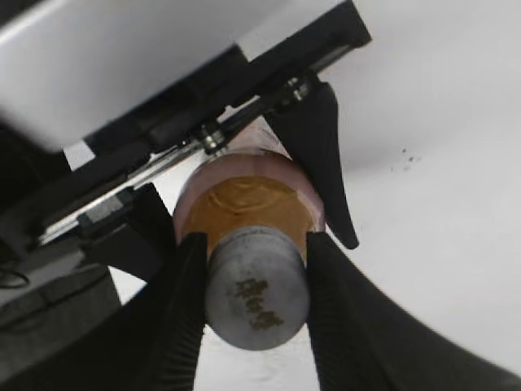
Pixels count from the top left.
Prompt: Please tell me the depth of the cap seen at (254, 300) as seen from the camera.
Response: Roughly 9.8 cm

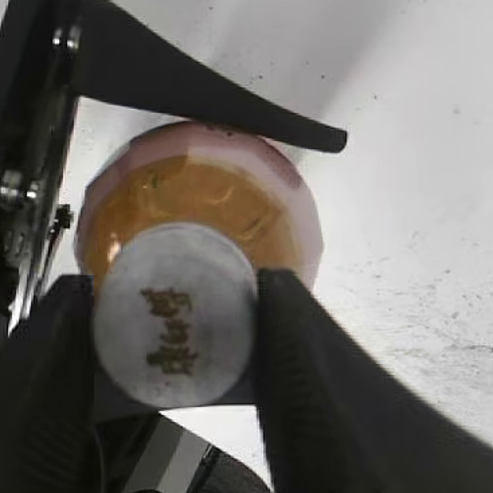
Prompt: Please tell me the depth of the cap seen at (173, 315) as seen from the camera.
Response: Roughly 11.0 cm

